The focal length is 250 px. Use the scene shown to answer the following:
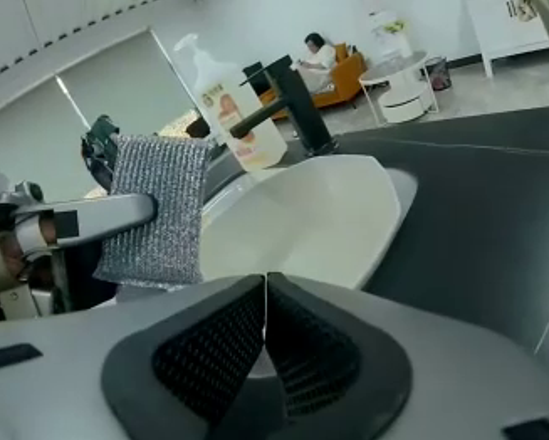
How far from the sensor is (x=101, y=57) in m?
2.917

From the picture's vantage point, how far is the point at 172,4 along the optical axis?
309.5 cm

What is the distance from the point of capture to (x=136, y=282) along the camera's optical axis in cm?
20.3

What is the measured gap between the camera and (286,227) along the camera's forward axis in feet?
1.472

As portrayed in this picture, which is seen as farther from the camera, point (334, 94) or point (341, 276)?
point (334, 94)

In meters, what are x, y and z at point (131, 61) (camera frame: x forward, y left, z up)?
(3.180, 2.335, 2.424)

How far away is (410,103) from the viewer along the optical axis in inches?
68.57

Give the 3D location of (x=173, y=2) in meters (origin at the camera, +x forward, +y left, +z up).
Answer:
(3.098, 1.767, 3.609)

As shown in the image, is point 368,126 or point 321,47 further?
point 321,47

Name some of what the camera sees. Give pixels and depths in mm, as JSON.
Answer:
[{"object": "scrubber", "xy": [175, 175], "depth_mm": 207}]

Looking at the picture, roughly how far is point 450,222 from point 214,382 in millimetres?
218

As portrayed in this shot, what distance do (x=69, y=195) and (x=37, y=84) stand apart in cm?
174.4

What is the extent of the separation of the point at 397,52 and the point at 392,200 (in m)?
2.218

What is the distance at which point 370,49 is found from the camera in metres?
2.381

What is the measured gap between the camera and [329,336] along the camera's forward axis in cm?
7.7

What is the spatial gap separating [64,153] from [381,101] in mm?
4270

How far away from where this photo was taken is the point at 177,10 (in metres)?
3.188

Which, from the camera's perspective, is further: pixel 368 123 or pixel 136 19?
pixel 136 19
